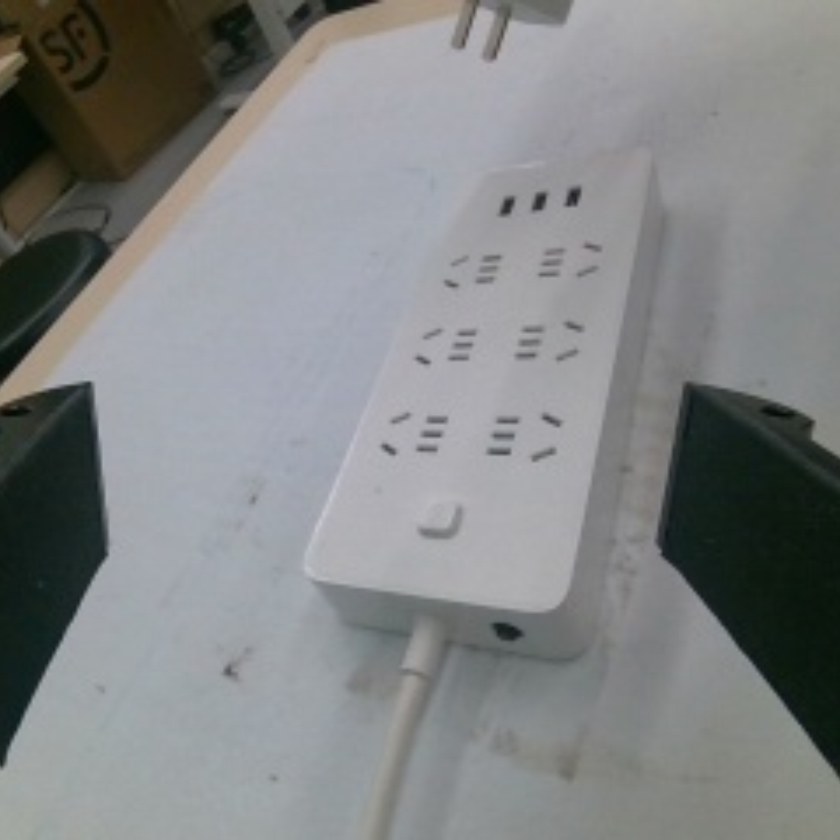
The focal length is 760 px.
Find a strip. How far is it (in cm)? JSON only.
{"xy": [502, 404], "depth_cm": 25.6}
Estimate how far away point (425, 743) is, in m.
0.224
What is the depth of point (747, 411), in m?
0.091
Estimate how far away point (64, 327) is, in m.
0.512
